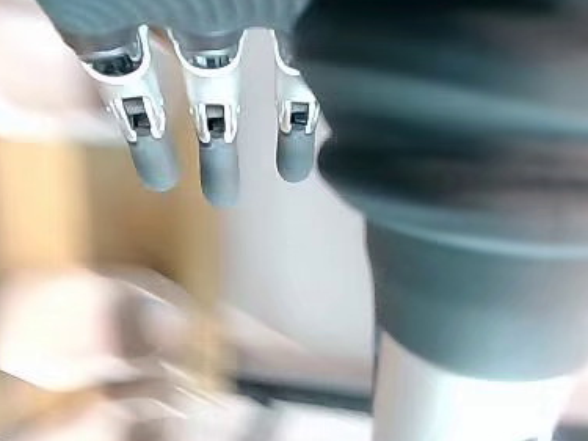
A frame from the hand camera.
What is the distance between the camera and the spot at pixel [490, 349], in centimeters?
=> In camera coordinates, the spot at pixel [490, 349] has a depth of 6.8cm.
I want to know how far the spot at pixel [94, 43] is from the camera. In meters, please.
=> The distance between the lens and the spot at pixel [94, 43] is 0.093m.
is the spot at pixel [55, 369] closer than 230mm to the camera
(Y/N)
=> N.
